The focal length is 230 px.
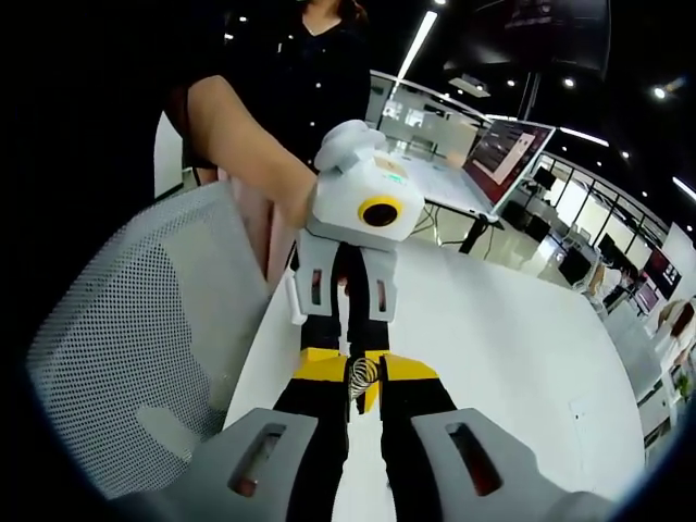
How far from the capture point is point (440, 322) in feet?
1.17

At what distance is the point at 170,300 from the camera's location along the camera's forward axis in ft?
0.50

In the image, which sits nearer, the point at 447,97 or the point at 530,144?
the point at 530,144

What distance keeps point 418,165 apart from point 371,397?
0.60 meters

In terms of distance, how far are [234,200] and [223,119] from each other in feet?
0.33

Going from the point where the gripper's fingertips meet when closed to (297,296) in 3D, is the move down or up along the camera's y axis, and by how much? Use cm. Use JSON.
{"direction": "up", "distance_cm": 3.7}

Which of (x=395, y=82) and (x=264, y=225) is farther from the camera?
(x=395, y=82)

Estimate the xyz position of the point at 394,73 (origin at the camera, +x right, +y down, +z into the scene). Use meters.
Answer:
(0.844, -4.190, 3.944)

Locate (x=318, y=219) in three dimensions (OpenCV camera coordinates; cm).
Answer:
(-2.6, -2.7, 15.4)

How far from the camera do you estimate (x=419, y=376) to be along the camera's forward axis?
8.3 cm

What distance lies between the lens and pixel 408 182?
14.1 cm

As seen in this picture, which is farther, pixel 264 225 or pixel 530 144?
pixel 264 225

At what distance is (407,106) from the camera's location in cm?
421.5

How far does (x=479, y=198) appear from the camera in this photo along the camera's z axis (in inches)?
18.84

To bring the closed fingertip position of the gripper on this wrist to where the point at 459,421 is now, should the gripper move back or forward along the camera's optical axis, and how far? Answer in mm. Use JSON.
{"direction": "back", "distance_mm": 76}

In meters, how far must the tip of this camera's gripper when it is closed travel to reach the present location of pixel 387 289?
0.07

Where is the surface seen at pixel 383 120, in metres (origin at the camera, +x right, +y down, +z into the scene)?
(0.594, -3.110, 4.512)

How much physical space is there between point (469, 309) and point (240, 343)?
394mm

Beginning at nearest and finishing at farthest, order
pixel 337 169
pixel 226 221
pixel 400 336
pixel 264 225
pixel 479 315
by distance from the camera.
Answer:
pixel 337 169
pixel 226 221
pixel 400 336
pixel 479 315
pixel 264 225

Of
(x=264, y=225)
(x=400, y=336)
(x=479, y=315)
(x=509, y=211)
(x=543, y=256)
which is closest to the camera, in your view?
(x=400, y=336)

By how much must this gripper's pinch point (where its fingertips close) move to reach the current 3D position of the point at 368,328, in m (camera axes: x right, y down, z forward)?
(0.004, -0.012, 0.032)

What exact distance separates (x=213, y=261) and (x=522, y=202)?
531.9 centimetres

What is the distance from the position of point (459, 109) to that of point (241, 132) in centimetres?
552.8

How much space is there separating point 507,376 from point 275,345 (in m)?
0.36

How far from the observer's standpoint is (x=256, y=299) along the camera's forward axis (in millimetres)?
278

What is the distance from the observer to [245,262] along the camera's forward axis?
25.9cm

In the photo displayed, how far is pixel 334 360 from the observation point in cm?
10.1
